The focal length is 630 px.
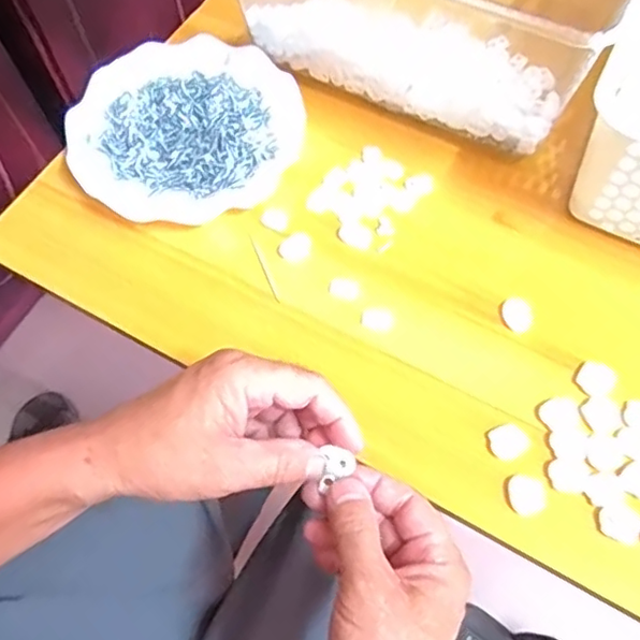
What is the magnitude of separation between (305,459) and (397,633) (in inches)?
3.70

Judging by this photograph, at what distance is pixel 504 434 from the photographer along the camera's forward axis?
0.401 meters

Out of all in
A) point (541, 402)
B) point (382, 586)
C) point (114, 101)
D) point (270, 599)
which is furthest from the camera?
point (114, 101)

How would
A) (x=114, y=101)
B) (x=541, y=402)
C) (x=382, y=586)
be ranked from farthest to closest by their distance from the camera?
(x=114, y=101), (x=541, y=402), (x=382, y=586)

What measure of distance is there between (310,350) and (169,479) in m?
0.157

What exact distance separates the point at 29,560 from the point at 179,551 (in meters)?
0.107

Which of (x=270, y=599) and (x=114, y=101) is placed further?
(x=114, y=101)

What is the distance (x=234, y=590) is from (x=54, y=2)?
0.715 m

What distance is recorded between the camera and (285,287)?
1.503ft

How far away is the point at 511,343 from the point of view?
0.433m

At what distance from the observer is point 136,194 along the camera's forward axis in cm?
48.6

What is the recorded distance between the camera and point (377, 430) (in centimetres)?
41.6

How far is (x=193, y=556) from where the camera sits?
1.559 feet

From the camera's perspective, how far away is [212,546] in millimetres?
484

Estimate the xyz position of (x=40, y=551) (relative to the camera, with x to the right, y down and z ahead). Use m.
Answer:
(-0.204, 0.169, 0.461)

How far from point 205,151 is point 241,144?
2.8 centimetres

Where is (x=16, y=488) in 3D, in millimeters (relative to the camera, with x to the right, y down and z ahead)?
(-147, 81, 306)

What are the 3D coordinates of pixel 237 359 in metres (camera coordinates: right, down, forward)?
(-0.042, 0.020, 0.325)

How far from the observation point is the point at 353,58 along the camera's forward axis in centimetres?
50.4

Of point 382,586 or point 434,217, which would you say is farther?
point 434,217

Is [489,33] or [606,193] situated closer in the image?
[606,193]

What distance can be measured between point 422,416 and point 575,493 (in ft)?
0.337

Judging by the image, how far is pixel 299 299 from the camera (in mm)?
454
